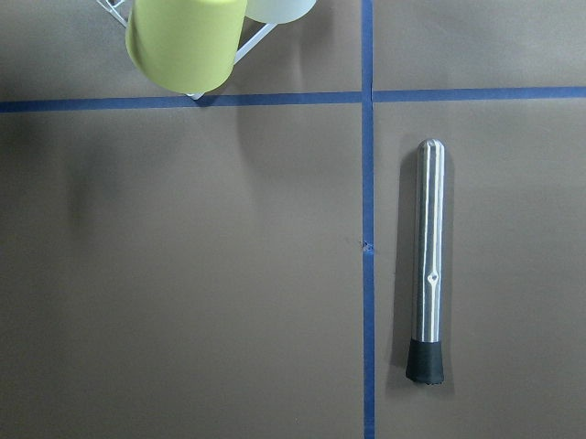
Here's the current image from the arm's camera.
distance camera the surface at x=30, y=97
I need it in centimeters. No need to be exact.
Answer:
39 cm.
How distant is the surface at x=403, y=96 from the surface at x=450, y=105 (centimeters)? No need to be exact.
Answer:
4 cm.
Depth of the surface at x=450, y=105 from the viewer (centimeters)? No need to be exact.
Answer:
37 cm.
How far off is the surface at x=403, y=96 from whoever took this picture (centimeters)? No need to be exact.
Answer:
38 cm.
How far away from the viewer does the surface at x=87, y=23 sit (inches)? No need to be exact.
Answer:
15 in.
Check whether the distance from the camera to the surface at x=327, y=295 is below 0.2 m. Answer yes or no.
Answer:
No.
